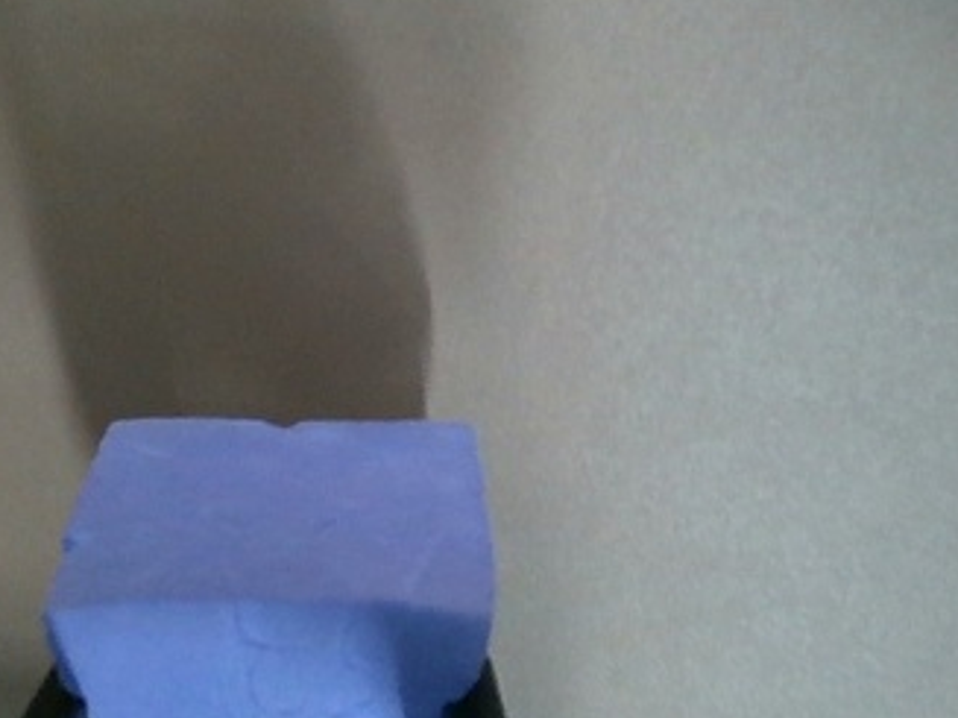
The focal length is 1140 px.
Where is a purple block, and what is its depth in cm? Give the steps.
Location: (273, 593)
Edges: (86, 700), (449, 700)
Span in pixels = 449 - 86 = 363 px
Real span ≈ 4.5 cm
Distance from the camera = focal length * real span / span in pixels = 1140 * 4.5 / 363 = 14.1 cm
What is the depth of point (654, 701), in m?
0.235
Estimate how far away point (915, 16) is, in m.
0.184
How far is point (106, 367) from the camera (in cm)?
22.2
